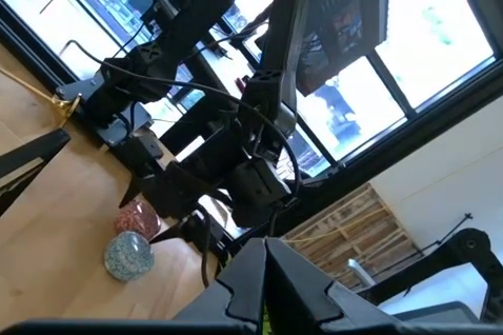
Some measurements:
Input: Which half of the frame is the worse place to drop a tool that must not touch the blue-grey ball, left or right?
Output: left
Input: Which vertical edge of the frame is not the closest one to the blue-grey ball, right or left?
Output: right
